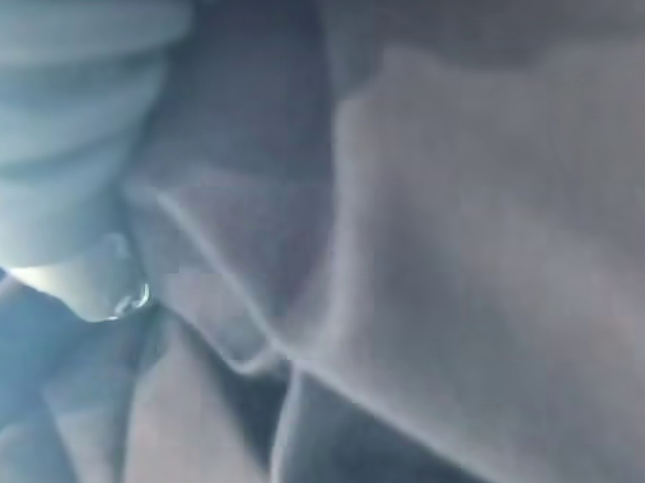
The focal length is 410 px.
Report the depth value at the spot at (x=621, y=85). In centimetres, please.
8
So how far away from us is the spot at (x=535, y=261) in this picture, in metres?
0.08
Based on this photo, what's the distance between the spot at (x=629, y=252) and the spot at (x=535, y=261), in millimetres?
14
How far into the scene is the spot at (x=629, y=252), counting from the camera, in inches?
3
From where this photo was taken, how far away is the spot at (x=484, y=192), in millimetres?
84
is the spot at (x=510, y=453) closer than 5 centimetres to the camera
No.
